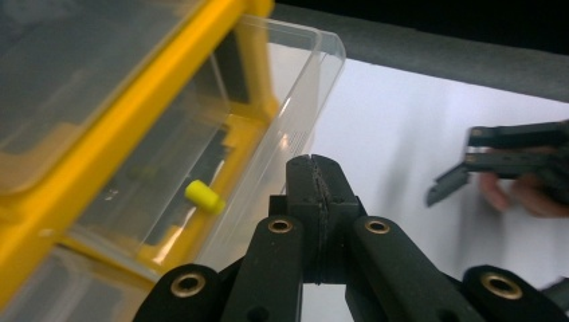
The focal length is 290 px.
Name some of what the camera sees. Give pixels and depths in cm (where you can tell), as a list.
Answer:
- small yellow plug (203,196): 17.1 cm
- clear drawer (295,114)

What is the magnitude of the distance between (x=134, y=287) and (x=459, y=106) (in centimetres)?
38.4

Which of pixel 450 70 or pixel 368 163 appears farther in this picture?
pixel 450 70

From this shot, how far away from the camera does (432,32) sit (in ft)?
4.121

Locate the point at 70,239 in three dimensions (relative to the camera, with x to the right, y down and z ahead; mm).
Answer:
(-65, 24, 88)

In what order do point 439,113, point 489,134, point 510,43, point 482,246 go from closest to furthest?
point 489,134
point 482,246
point 439,113
point 510,43

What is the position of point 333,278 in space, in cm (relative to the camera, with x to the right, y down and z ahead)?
(1.4, 3.4, 8.4)

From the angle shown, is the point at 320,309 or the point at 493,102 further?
the point at 493,102

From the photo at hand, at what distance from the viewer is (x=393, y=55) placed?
1.257 meters

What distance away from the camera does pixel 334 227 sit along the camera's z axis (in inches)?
3.22

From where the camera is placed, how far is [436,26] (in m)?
1.223

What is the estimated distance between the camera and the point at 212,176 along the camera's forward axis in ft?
0.625

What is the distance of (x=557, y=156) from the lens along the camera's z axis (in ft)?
0.644

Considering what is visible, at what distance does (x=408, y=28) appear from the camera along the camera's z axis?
1312mm

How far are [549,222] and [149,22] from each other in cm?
36.9

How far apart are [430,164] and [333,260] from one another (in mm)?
279

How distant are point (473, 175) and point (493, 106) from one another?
109mm

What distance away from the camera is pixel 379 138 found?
34.0cm
